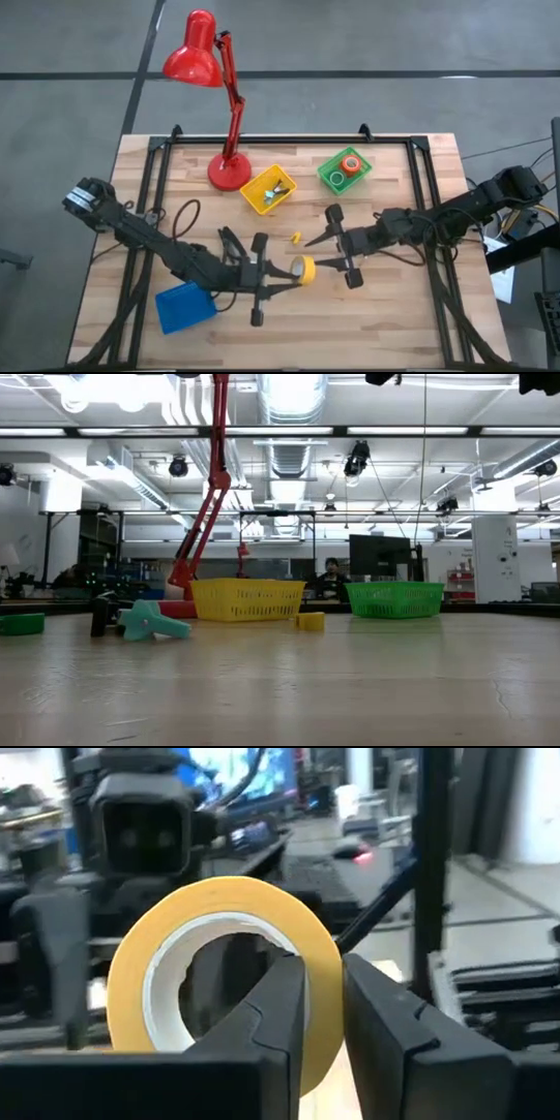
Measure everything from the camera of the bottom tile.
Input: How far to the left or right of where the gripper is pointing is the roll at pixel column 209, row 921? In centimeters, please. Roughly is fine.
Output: 3 centimeters to the left
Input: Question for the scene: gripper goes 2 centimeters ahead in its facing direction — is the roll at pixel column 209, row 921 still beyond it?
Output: no
